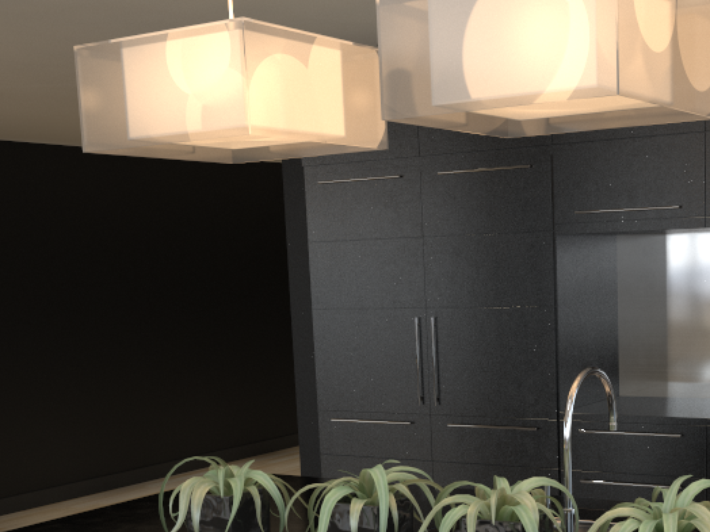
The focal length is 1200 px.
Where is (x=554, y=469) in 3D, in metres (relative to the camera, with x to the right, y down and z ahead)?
(0.93, 0.94, 5.49)

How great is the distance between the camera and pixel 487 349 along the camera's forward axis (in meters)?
5.69

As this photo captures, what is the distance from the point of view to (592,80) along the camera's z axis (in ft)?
7.60

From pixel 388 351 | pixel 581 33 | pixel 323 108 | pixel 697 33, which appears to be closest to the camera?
pixel 581 33

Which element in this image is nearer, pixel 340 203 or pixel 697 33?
pixel 697 33

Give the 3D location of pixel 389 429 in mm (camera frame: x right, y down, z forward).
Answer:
(170, 824, 6040)

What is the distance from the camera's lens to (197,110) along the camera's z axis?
2.91 m

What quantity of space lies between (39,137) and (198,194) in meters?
1.94

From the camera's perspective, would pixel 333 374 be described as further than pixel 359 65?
Yes

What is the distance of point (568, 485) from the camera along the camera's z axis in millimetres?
2656

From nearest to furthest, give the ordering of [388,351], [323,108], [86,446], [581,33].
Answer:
[581,33] < [323,108] < [388,351] < [86,446]

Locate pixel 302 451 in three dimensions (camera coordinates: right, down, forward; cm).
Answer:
(-28, 99, 640)

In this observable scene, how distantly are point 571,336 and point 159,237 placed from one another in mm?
5611

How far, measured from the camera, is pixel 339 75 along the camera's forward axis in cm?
310

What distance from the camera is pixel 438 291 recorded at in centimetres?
585

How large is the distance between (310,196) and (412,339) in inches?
36.5

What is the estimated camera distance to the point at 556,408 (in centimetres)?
548

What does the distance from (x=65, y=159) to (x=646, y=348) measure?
214 inches

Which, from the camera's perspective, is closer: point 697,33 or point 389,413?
point 697,33

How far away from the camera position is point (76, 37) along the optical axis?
17.8 feet

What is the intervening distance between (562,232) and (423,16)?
303 centimetres

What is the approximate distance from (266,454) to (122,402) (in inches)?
71.6

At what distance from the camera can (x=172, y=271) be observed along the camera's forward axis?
10.6m
